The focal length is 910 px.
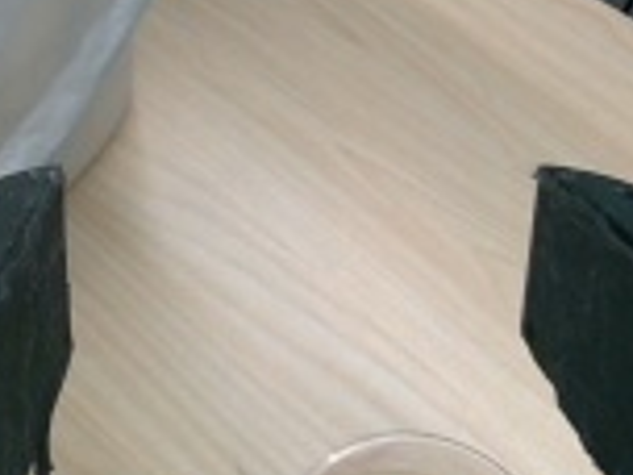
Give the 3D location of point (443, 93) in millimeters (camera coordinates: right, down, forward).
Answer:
(57, -67, 422)

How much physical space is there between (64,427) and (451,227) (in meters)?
0.17

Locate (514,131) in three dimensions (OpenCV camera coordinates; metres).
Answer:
(0.087, -0.048, 0.415)

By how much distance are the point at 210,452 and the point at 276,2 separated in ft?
0.76

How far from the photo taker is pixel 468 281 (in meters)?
0.37

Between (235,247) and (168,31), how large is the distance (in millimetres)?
126

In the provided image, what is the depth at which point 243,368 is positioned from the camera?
1.104ft

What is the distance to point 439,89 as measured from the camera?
42.4cm

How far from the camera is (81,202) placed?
367 mm

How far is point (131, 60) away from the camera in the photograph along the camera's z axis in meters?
0.39

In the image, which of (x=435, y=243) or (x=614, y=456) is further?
(x=435, y=243)

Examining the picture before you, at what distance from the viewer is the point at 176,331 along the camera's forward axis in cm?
34.2

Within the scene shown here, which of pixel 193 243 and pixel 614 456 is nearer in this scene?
pixel 614 456

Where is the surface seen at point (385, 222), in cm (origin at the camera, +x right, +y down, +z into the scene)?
(2.7, -0.7, 37.9)

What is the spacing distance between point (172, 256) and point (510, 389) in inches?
5.37

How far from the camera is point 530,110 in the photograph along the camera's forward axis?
1.385 feet

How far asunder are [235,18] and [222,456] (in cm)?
21.7

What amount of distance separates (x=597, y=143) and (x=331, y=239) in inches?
5.26

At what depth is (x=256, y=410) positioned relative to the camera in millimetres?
329

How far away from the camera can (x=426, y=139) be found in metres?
0.41
